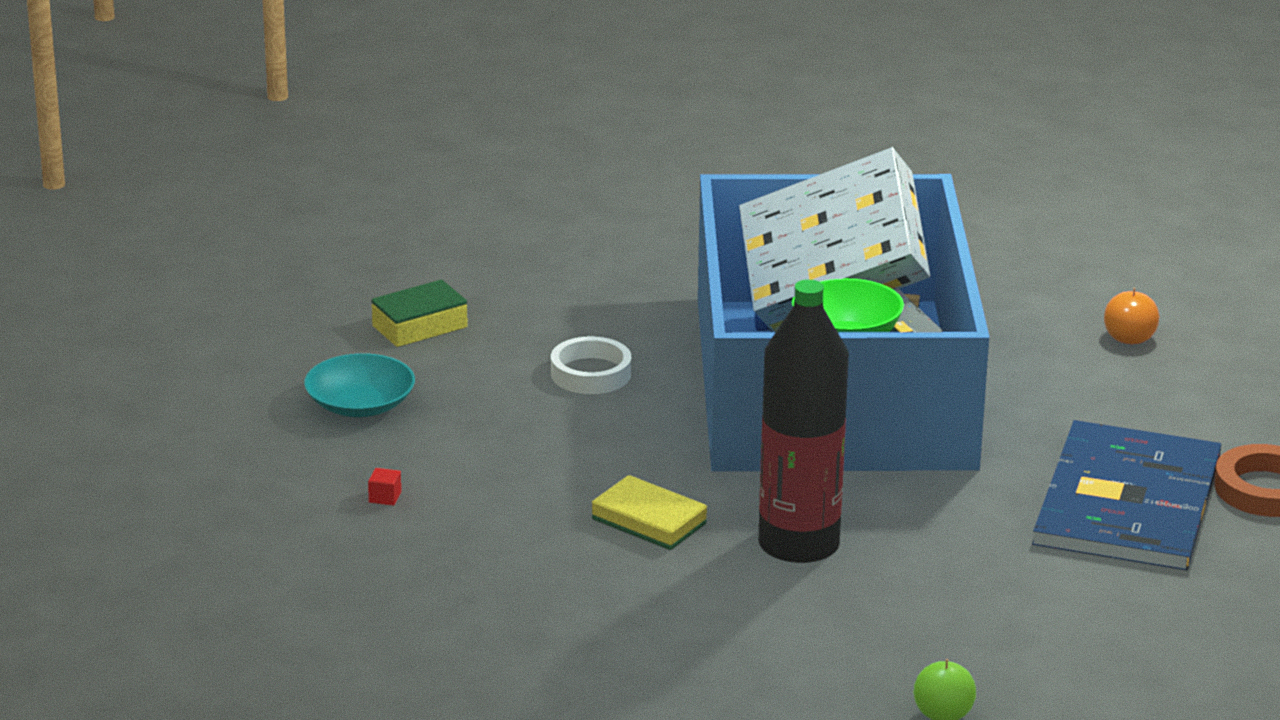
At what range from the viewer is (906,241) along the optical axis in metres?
3.740

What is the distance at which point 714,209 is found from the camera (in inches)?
155.28

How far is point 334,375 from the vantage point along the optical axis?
12.525ft

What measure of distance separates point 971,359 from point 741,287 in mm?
466

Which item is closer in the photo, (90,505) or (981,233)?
(90,505)

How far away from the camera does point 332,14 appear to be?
4.756m

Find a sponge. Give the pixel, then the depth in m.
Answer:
(419,313), 3.902 m

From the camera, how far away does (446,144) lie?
4.387 m

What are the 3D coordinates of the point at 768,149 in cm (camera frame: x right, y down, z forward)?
(17.1, -28.0, 438.3)

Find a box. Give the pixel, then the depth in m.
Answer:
(834, 233), 3.794 m

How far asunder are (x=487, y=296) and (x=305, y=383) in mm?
334

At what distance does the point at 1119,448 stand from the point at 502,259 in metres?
0.851

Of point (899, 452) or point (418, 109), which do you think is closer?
point (899, 452)

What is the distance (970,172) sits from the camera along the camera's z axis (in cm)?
432.9

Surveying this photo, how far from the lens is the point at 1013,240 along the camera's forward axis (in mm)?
4162

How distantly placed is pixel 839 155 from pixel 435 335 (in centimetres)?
71.5

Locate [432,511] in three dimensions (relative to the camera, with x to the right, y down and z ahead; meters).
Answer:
(-0.226, 0.165, 3.592)

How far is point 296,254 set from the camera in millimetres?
4110

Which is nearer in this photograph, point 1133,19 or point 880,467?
point 880,467
